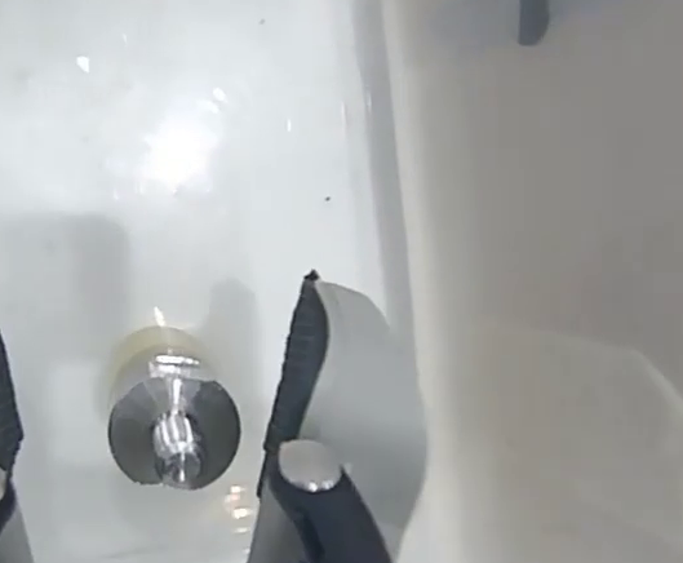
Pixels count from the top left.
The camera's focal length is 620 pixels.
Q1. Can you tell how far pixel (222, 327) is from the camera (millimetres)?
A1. About 158 millimetres.

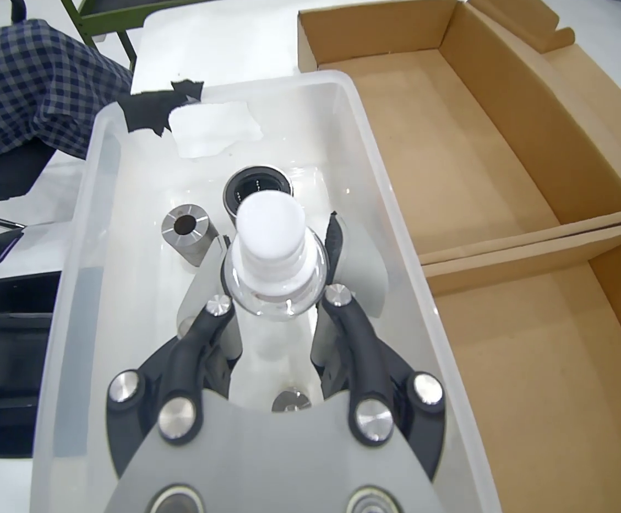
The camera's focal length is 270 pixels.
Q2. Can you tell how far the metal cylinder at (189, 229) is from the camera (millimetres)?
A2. About 209 millimetres.

